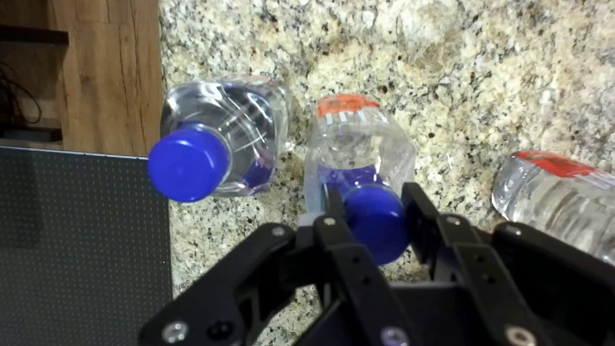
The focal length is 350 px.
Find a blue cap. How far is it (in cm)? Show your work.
Location: (189, 155)
Edge pixels: (160, 191), (215, 136)
Apparent size = √((215 − 160)² + (191 − 136)²) = 78 px
True size ≈ 3.2 cm
Distance = focal length × true size ÷ apparent size = 350 × 3.2 ÷ 78 = 14.4 cm
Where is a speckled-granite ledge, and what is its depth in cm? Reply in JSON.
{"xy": [487, 72], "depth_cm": 29.9}
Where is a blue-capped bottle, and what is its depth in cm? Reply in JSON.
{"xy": [216, 150], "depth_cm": 15.0}
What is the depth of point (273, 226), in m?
0.124
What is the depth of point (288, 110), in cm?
26.1
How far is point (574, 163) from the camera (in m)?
0.264
